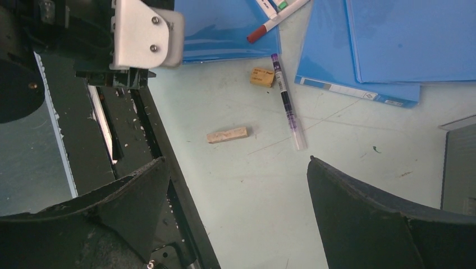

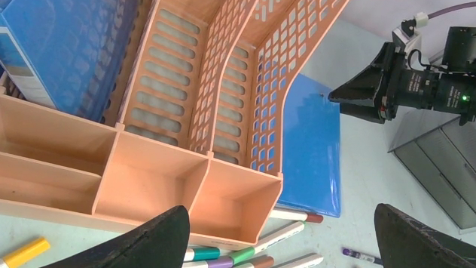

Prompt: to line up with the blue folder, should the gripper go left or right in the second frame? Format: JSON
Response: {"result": "right"}

